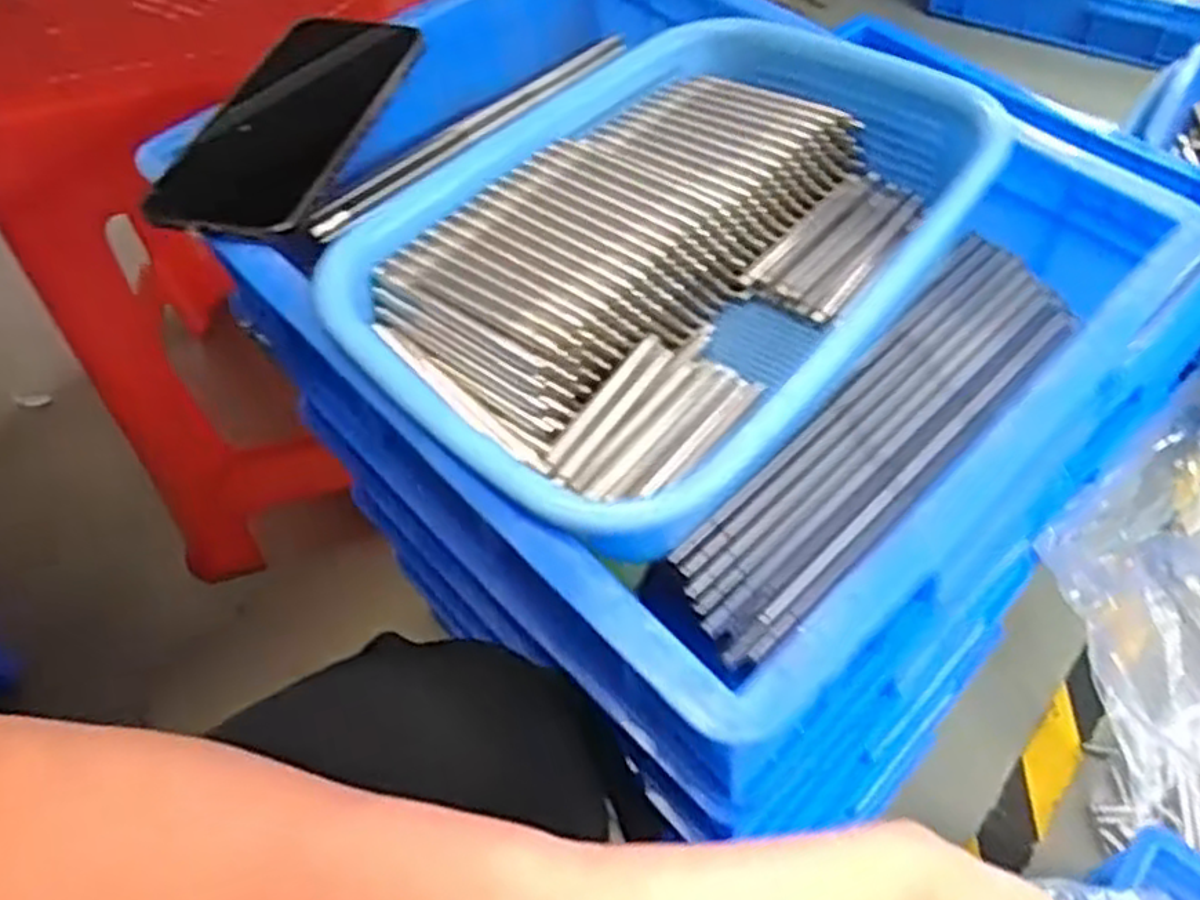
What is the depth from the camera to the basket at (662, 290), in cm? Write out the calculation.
Edges: (888, 55), (474, 474)
Actual size across the view ≈ 27.3 cm
Size in the image = sqrt((888 - 474)^2 + (474 - 55)^2) = 589 px
Focal length ≈ 910 px
Distance from the camera = focal length * actual size / size in the image = 910 * 27.3 / 589 = 42.2 cm
